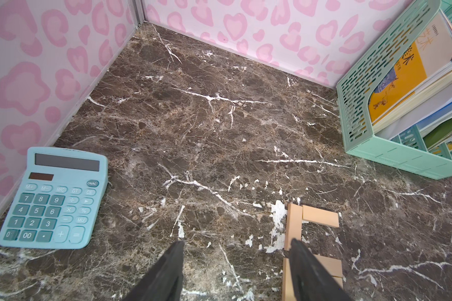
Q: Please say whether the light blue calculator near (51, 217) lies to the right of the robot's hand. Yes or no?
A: No
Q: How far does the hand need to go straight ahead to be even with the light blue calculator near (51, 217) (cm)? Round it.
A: Approx. 13 centimeters
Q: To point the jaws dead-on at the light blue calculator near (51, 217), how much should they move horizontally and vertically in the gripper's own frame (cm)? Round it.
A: Left 29 centimeters, then down 12 centimeters
